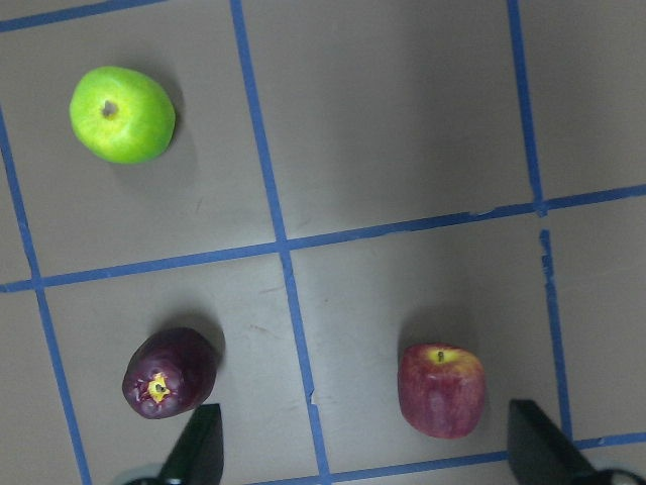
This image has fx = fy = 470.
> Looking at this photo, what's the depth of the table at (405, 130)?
42.3cm
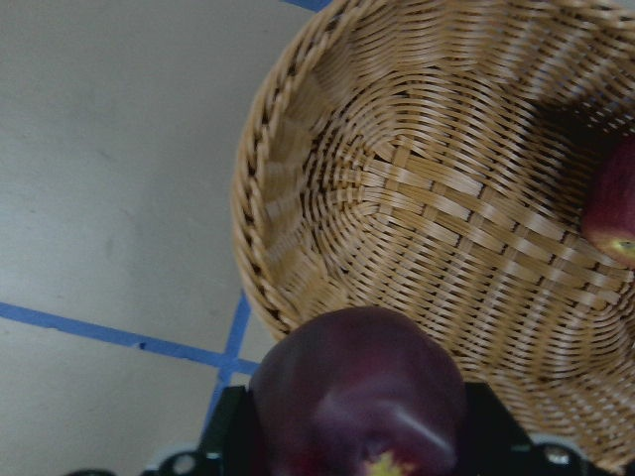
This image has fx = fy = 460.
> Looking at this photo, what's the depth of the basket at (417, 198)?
29.8cm
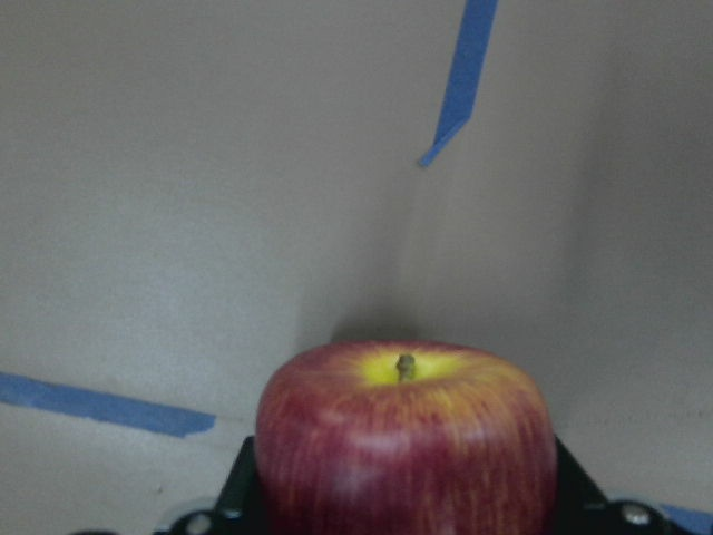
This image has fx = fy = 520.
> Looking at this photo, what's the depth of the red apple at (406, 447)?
10.0cm
